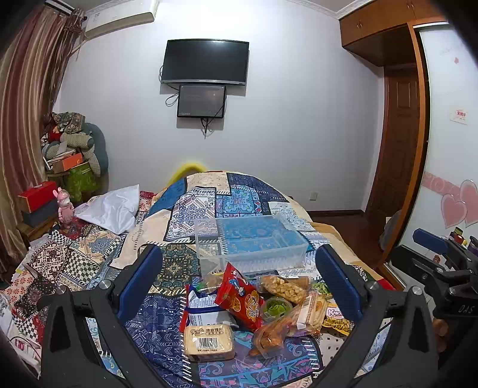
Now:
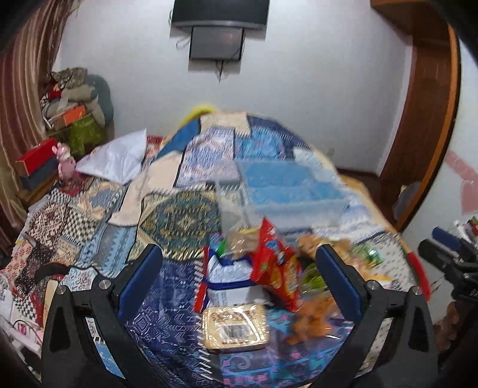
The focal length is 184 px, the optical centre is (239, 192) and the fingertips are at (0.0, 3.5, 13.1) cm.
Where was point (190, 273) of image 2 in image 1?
[176, 305]
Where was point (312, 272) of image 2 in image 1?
[270, 302]
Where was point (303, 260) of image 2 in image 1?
[264, 295]
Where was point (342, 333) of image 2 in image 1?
[300, 350]
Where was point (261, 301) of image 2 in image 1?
[228, 323]
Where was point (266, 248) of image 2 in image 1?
[228, 283]
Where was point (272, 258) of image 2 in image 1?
[232, 291]
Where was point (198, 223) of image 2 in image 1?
[183, 269]
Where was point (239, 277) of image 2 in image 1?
[210, 304]
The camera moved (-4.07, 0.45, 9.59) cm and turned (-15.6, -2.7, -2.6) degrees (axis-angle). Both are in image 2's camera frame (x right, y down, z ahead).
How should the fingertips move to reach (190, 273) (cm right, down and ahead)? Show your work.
Same point in image 1: (176, 305)
Lens distortion: too large to triangulate
Depth ~ 25.3 cm
Right of the camera ~ -7.5 cm
Down from the camera ~ 12.4 cm
Offset = (right, down, depth) - fingertips = (-7.5, 12.4, 25.3) - (0.0, 3.5, 13.1) = (-7.5, 8.9, 12.2) cm
Would the fingertips close on that exact spot? no
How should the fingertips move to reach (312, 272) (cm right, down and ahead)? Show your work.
Same point in image 1: (270, 302)
Lens distortion: too large to triangulate
Depth ~ 22.4 cm
Right of the camera ~ 10.1 cm
Down from the camera ~ 11.0 cm
Offset = (right, down, depth) - fingertips = (10.1, 11.0, 22.4) - (0.0, 3.5, 13.1) = (10.1, 7.5, 9.3) cm
Would the fingertips close on that exact spot? no
